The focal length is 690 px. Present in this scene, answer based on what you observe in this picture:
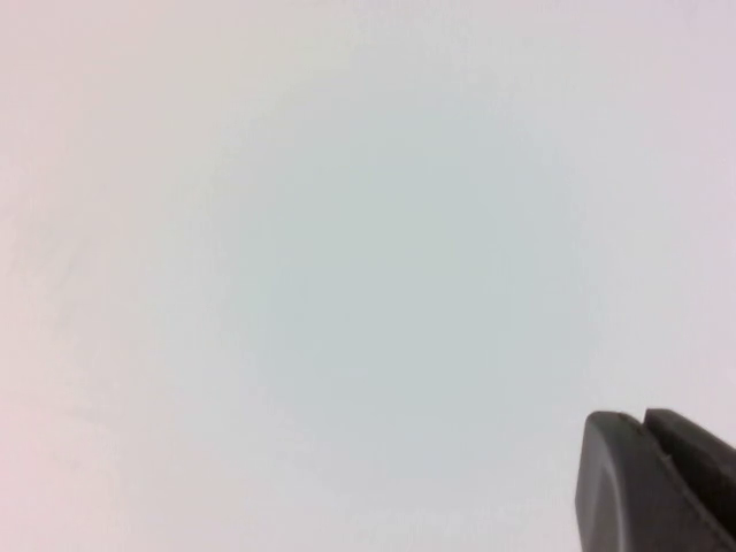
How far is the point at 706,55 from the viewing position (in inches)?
21.05

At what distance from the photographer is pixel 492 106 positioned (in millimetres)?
561

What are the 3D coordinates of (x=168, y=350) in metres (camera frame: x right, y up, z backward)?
(-0.174, -0.058, -0.622)

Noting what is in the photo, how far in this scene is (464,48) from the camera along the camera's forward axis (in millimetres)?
559

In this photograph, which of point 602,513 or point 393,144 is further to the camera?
point 393,144

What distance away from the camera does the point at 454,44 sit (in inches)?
22.02

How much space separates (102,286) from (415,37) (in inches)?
13.64

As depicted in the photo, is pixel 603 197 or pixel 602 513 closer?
pixel 602 513

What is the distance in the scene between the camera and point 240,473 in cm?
62.3

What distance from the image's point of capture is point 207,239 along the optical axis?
0.607m

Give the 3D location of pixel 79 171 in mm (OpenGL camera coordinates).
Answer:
(-249, 100, -615)

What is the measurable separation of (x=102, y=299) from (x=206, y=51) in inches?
9.30

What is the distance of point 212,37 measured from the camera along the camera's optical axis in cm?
58.8

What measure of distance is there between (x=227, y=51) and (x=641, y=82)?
335mm

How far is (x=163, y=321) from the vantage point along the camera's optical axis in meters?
0.620

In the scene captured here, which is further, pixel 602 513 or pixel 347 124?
pixel 347 124

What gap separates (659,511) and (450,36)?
1.738ft

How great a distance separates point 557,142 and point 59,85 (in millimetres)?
427

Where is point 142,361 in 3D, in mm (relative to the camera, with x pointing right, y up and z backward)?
(-199, -69, -626)

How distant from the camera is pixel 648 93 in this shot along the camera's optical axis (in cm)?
54.5

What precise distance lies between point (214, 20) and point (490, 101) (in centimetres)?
24.0
